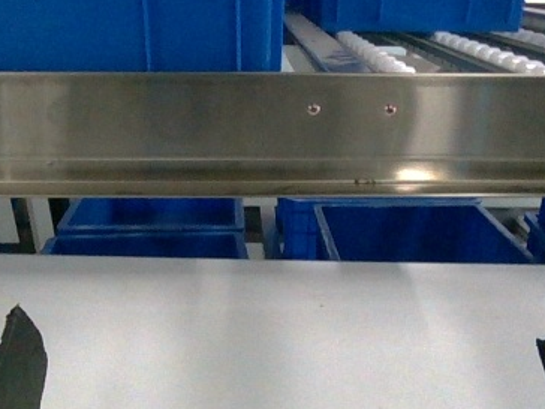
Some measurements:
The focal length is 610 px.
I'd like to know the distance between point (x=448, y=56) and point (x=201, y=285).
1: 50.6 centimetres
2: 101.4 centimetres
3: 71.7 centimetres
1: 50.6 centimetres
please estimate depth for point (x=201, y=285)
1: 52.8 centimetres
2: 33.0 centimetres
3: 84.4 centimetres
1: 52.8 centimetres
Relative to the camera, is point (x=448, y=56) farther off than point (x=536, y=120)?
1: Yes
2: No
1: Yes
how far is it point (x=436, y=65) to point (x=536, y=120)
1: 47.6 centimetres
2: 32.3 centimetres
2: 32.3 centimetres
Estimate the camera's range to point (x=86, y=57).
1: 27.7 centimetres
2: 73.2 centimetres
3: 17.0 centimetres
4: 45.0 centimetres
4: 45.0 centimetres
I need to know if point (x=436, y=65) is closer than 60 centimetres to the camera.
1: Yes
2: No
2: No
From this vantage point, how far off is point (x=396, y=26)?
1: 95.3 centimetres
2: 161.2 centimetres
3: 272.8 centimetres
1: 95.3 centimetres
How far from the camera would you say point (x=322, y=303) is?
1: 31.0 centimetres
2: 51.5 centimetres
2: 51.5 centimetres
